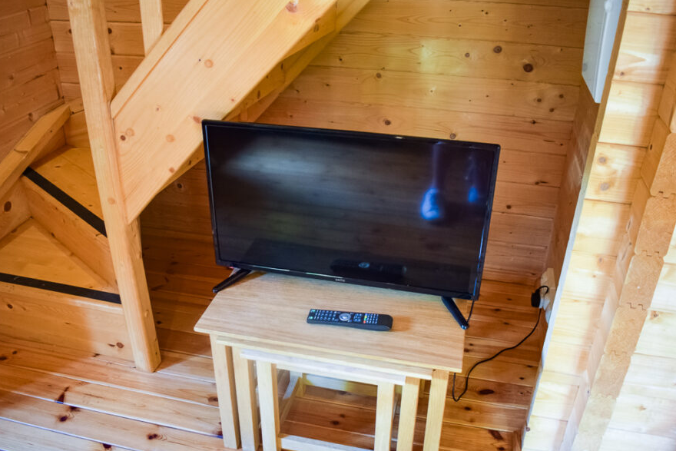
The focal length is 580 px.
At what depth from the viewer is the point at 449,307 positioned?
1.81 metres

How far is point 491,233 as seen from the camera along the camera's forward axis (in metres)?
2.77

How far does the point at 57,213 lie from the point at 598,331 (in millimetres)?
2169

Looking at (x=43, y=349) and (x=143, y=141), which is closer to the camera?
(x=143, y=141)

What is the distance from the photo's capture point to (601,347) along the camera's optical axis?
1.58 metres

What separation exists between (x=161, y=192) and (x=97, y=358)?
1.05m

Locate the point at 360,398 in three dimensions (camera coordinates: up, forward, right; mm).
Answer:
(-661, 2193, 87)

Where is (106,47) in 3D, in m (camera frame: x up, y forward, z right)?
(0.56, 1.82, -0.73)

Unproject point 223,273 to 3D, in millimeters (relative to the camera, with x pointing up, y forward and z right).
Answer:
(-240, 2886, -573)

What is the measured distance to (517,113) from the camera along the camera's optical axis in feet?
8.01

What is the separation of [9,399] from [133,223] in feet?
2.73

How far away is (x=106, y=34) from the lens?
1.81 metres

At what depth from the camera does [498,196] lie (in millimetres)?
2649

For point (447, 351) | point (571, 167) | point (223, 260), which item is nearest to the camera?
point (447, 351)

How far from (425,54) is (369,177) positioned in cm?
95

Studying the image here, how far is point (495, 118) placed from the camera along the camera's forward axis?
2.47 metres

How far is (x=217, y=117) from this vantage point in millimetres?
1739

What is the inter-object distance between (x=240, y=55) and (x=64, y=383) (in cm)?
148

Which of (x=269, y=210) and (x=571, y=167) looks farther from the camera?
(x=571, y=167)

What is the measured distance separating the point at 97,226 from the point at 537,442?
1.84m

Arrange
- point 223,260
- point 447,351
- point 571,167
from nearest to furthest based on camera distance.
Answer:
point 447,351
point 223,260
point 571,167

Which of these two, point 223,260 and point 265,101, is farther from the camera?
point 265,101

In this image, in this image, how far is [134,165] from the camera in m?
1.91
